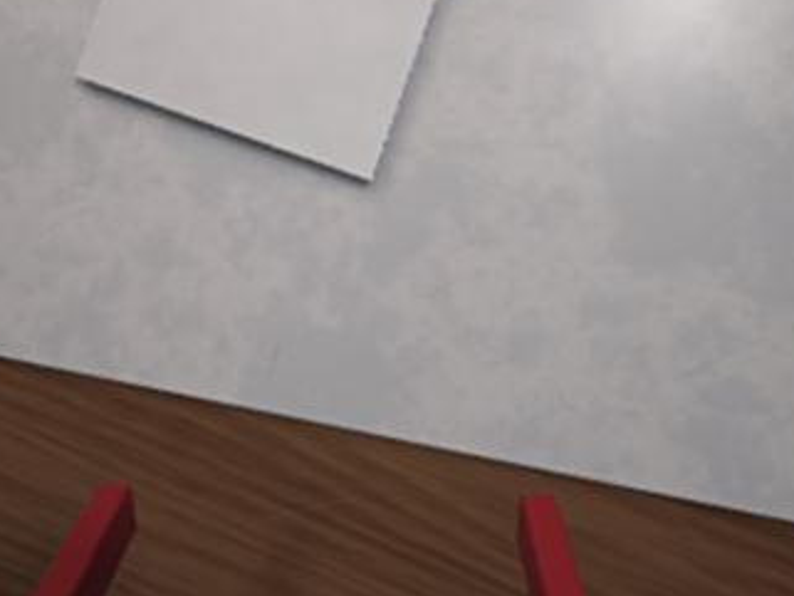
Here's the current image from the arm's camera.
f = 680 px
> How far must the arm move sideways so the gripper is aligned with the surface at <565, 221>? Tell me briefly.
Around 6.9 centimeters to the right.
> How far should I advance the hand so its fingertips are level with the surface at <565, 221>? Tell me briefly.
Close to 13.0 centimeters.
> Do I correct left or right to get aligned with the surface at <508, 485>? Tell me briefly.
The surface at <508, 485>? right.
